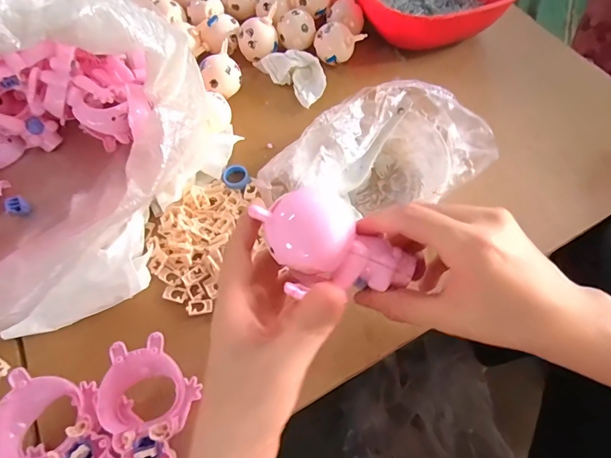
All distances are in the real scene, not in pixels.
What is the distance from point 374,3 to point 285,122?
6.90 inches

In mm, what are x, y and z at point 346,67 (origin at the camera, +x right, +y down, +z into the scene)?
(53, -208, 499)

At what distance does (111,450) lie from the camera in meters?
0.296

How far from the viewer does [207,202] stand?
0.405 meters

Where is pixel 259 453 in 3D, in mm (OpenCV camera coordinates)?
(-22, 111, 204)

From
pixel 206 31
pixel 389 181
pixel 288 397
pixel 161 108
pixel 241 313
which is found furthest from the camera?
pixel 206 31

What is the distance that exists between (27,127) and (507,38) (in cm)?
59.6

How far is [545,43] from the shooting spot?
50.9 cm

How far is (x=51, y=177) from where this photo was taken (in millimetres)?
449

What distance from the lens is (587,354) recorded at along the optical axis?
0.699ft

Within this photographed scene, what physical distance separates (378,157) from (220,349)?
27.8 centimetres

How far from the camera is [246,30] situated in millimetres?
470

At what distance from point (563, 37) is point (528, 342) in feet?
1.705

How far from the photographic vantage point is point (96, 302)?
356 millimetres

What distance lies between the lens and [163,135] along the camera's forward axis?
34.1cm

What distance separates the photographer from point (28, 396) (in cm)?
31.1

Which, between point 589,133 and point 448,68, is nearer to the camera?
point 589,133

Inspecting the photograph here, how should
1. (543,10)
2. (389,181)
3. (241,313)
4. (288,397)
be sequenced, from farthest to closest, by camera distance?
(543,10), (389,181), (241,313), (288,397)

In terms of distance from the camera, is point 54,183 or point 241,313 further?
point 54,183

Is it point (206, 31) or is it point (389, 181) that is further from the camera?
point (206, 31)

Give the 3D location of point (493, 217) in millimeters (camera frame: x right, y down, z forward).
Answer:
(103, -6, 212)

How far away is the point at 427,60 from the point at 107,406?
0.499 meters

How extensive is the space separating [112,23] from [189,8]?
0.267 metres
